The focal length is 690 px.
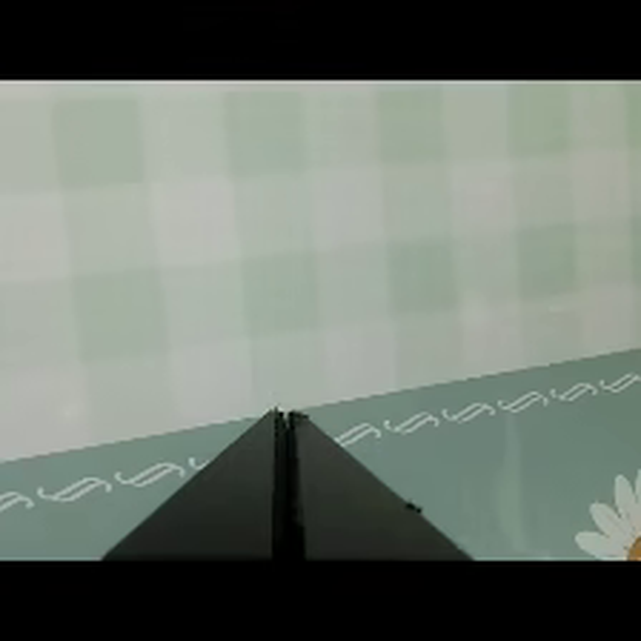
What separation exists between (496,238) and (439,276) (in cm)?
4.0

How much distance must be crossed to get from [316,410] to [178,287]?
0.09m

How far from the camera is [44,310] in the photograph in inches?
12.11

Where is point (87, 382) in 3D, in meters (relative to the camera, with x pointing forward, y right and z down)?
(0.315, -0.097, 0.023)

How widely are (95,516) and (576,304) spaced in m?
0.28

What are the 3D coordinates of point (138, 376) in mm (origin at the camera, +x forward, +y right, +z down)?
(322, -75, 21)

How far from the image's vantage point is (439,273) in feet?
1.20

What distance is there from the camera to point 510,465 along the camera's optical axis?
1.268 feet

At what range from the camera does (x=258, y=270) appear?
336 mm

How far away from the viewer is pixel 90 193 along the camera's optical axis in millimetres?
310

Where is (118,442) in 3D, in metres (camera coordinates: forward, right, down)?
(0.321, -0.084, 0.052)

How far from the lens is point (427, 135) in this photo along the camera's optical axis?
358 millimetres

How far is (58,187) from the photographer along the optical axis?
1.003 feet

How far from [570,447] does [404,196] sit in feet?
0.58

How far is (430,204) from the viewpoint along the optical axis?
362 millimetres

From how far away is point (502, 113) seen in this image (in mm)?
370

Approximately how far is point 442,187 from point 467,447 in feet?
0.47

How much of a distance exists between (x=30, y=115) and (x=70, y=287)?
0.250 feet
